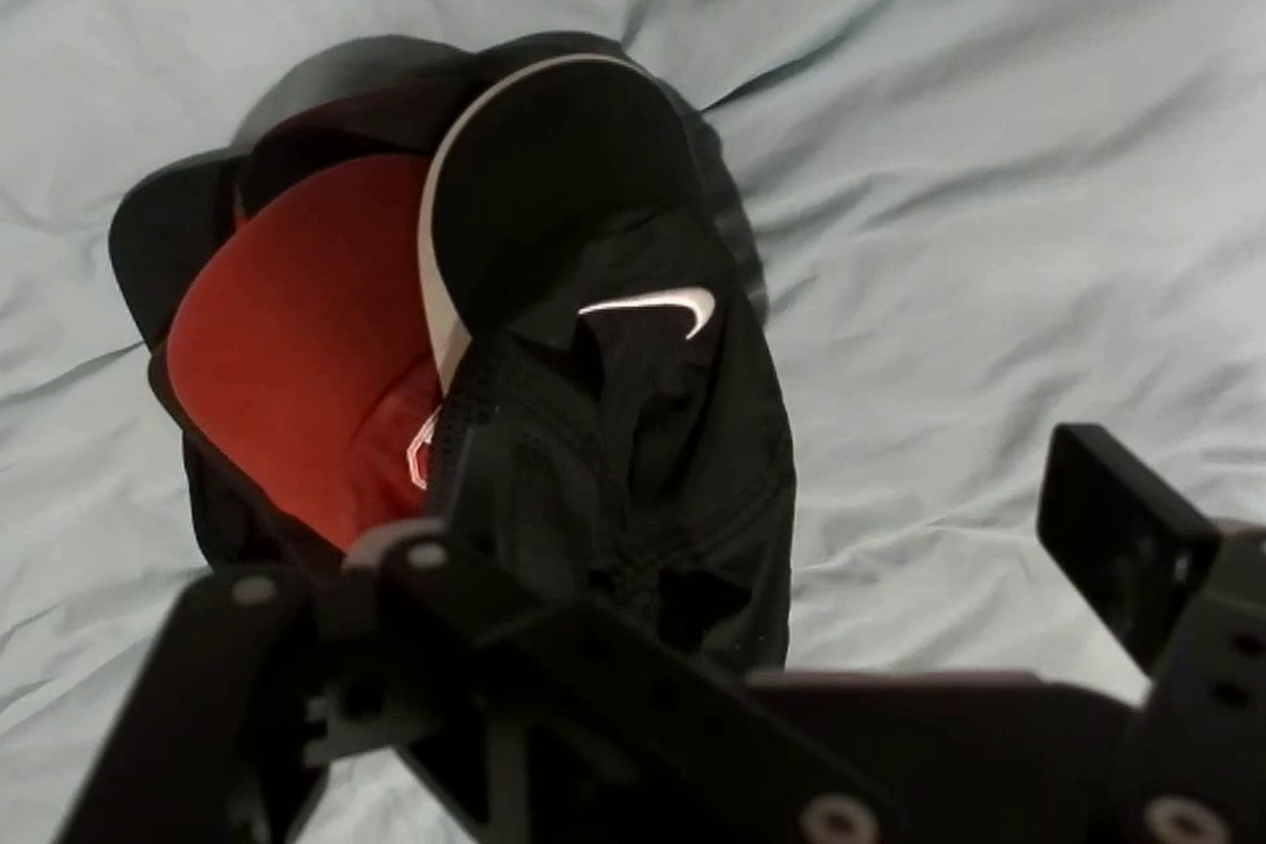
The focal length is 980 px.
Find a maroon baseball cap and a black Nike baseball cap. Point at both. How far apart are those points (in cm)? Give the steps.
Maroon baseball cap: at (302, 310), depth ≈ 32.3 cm
Black Nike baseball cap: at (616, 403), depth ≈ 33.9 cm
Gap across the image ≈ 10.8 cm
Depth gap = 33.9 - 32.3 = 1.6 cm
Straight-line distance = √(gap across the image² + depth gap²) = √(10.8² + 1.6²) = 10.9 cm
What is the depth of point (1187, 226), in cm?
39.7
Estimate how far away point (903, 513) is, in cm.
49.2
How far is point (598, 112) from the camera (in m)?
0.345
